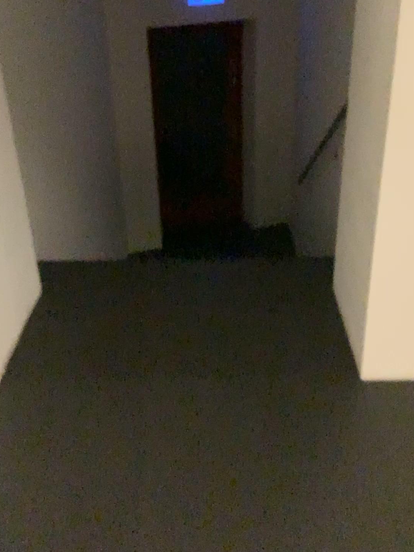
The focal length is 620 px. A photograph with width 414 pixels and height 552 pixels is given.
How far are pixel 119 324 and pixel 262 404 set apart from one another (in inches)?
27.5

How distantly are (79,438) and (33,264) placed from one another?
1.12 meters

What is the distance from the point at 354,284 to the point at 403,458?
637 millimetres

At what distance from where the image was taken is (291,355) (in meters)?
2.21

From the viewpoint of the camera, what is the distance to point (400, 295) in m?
1.93

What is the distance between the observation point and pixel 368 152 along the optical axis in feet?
6.40

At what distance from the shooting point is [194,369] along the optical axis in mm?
2164

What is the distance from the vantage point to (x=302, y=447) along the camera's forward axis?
1843mm

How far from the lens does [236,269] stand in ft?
9.07

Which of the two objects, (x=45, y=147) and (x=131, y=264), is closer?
(x=131, y=264)

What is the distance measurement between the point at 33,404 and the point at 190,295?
82 centimetres

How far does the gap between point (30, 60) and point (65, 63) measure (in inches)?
33.0

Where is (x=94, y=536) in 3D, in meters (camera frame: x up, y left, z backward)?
(-0.65, 0.29, -1.60)

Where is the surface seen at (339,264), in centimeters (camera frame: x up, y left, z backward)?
(5, -51, -237)

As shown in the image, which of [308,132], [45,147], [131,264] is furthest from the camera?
[308,132]

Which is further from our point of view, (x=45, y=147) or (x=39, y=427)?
(x=45, y=147)

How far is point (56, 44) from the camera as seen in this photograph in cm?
362

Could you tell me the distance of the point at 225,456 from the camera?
71.8 inches

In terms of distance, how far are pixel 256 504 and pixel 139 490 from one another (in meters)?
0.32

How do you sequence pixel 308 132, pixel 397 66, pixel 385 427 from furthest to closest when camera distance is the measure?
1. pixel 308 132
2. pixel 385 427
3. pixel 397 66

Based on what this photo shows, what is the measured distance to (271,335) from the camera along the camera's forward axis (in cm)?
232

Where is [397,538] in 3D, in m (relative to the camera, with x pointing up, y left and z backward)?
(-0.65, -0.47, -1.57)
